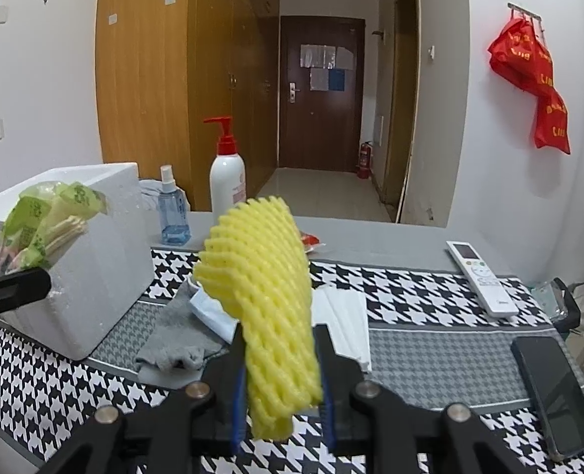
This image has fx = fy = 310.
1. What's the camera's distance to the counter at column 430, row 313? Measure in centimeters. Digits only.
34
2. What is the distance between the camera and the point at column 125, row 144? Measure in centimeters. Digits only.
145
3. At what distance from the camera does the point at column 332, row 27 appear? Measure in centimeters. Digits only.
311
4. Which is the closer of the two, the point at column 333, row 44 or the point at column 207, row 395?
point at column 207, row 395
5. distance from camera to the point at column 305, row 158? Measure in centimeters. Digits only.
391
6. For this image, determine the depth of the point at column 156, row 333. Measure in centimeters. Digits only.
28
